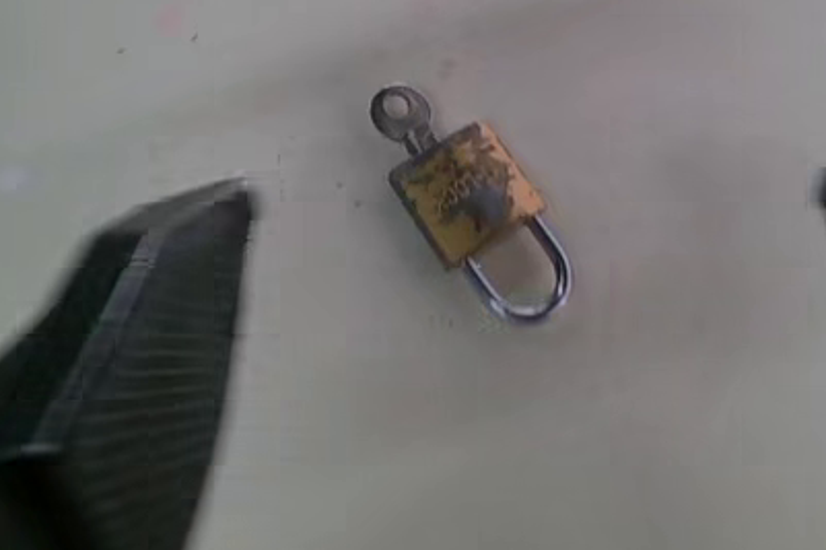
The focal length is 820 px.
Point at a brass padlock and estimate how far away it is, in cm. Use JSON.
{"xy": [462, 188], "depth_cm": 14.9}
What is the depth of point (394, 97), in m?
0.167
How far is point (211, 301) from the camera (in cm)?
8.3
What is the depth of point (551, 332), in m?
0.150
